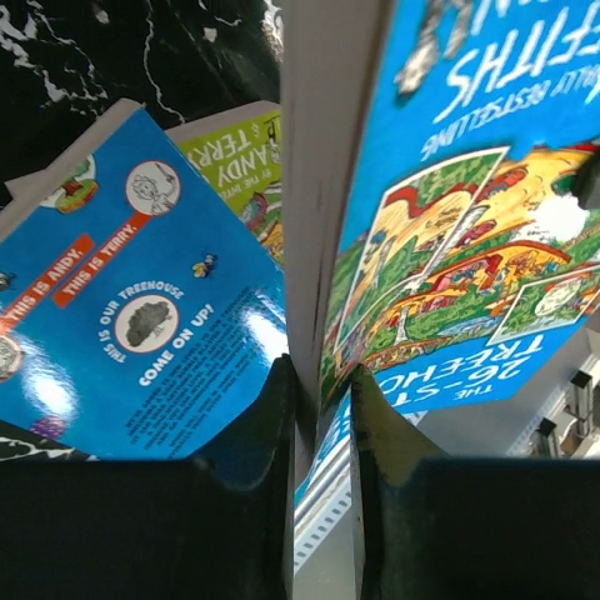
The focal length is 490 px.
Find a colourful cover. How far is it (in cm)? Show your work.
Pixel: (116, 330)
Edges: (19, 425), (234, 215)
Apparent size = √((234 - 19)² + (425 - 215)²) = 301 px
Physical size ≈ 12.8 cm
Distance = focal length × physical size / apparent size = 490 × 12.8 / 301 = 20.8 cm
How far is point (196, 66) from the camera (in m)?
0.23
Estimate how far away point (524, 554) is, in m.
0.03
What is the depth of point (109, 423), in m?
0.23
